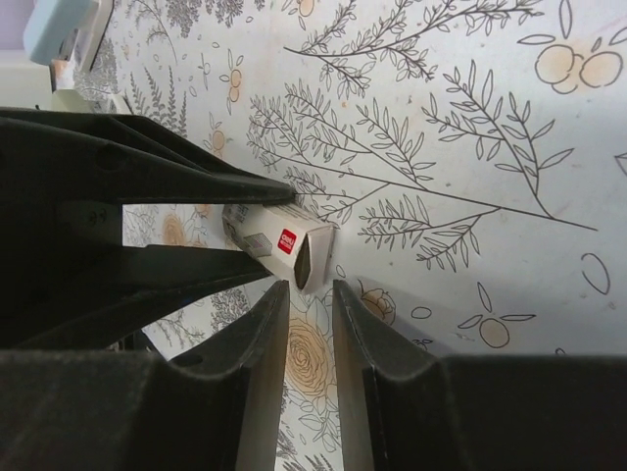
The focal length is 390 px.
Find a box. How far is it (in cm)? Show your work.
Pixel: (284, 235)
Edges: (263, 265), (294, 205)
Size in pixels = √((294 - 263)² + (265 - 205)²) = 68 px
Actual size ≈ 3.0 cm
Distance = focal length · actual size / size in pixels = 390 · 3.0 / 68 = 17.2 cm
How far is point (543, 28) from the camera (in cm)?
9.8
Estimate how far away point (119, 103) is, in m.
0.32
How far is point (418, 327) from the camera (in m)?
0.14
